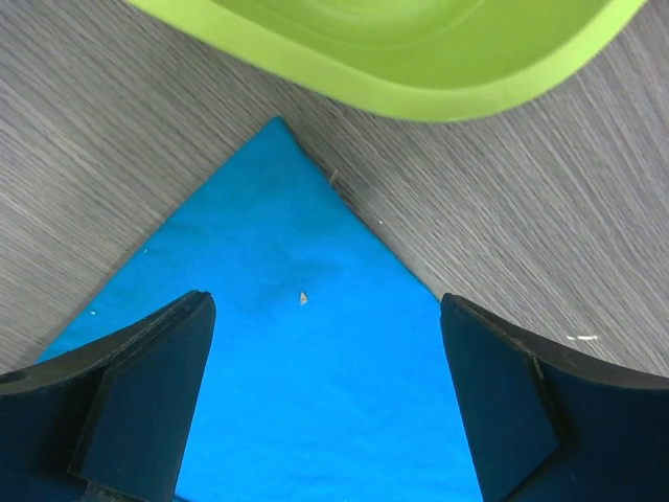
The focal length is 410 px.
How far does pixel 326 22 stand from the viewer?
16.0 centimetres

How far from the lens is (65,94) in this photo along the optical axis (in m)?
0.16

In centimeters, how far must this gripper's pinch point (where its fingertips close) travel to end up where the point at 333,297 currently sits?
6.2

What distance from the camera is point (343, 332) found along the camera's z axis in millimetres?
220

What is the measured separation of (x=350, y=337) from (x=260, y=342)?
4.8 centimetres

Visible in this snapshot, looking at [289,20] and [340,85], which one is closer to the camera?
[340,85]

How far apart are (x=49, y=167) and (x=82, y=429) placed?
0.14 m

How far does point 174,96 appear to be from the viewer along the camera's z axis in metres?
0.17

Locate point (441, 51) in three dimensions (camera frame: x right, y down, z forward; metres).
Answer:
(0.036, -0.069, 0.140)

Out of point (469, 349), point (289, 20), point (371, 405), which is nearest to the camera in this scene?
point (469, 349)

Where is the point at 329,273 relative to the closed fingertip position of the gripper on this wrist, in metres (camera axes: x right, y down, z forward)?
(0.000, -0.008, 0.056)

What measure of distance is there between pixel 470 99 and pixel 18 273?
0.20 metres

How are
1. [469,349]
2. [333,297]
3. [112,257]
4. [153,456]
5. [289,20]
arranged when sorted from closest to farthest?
[153,456], [469,349], [289,20], [112,257], [333,297]

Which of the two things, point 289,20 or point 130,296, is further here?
point 130,296

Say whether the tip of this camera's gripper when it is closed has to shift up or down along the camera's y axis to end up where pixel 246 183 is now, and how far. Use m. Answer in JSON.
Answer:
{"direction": "up", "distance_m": 0.049}

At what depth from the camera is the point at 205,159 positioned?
17.7cm

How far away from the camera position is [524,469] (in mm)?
86

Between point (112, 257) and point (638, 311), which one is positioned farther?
point (638, 311)

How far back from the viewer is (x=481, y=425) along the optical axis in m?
0.11

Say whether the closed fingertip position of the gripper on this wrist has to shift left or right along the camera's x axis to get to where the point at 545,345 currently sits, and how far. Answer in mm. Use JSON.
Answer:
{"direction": "right", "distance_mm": 52}

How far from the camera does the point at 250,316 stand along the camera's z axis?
207 mm

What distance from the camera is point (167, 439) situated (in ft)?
0.35

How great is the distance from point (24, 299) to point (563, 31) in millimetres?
233

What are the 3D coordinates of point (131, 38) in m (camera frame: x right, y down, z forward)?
(-0.078, -0.083, 0.156)

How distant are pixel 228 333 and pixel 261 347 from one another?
1.9 centimetres

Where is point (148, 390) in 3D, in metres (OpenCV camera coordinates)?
(-0.044, 0.032, 0.096)

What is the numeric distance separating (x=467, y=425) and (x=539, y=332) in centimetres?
14.6
